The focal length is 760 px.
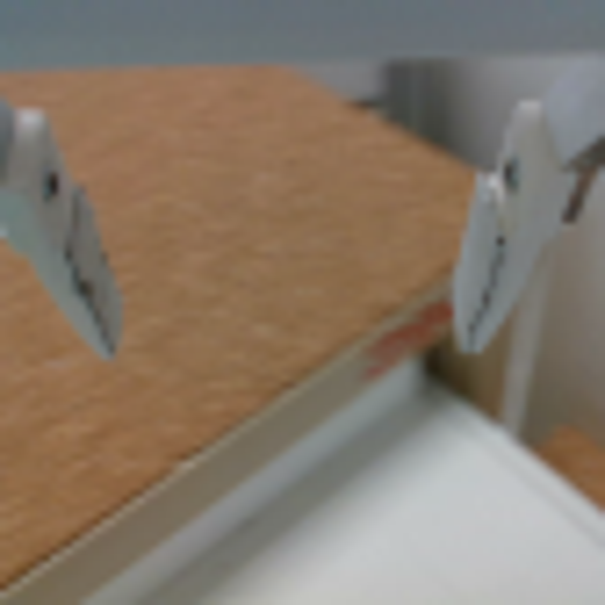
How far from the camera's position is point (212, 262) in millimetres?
365

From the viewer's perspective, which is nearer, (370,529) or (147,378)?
(147,378)

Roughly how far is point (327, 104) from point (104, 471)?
0.25 m

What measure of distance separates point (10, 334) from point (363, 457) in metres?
0.18

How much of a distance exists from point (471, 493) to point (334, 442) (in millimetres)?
73

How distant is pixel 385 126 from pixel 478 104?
0.12 metres

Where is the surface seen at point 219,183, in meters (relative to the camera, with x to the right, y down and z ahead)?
(-0.048, -0.064, 0.405)

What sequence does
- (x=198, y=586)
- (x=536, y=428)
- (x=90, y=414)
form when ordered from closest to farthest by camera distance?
1. (x=90, y=414)
2. (x=198, y=586)
3. (x=536, y=428)

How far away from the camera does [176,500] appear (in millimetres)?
300

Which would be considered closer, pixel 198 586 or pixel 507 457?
pixel 198 586

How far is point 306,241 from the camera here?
0.37 metres

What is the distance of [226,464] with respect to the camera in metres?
0.31

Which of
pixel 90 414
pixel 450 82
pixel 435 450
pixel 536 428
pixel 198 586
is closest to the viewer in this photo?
pixel 90 414

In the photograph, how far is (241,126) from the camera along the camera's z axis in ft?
1.44

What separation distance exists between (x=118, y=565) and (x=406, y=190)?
0.22 meters

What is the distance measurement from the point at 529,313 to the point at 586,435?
0.11 metres

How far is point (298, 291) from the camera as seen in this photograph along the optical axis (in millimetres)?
348

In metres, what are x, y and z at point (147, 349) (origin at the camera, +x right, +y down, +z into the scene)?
(-0.071, 0.020, 0.333)

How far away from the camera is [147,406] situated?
313mm

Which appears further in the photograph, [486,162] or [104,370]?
[486,162]

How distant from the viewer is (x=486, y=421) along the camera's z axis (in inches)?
16.20

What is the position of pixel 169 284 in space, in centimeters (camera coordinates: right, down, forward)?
(-6.6, -0.9, 35.8)

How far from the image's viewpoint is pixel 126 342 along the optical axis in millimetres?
337
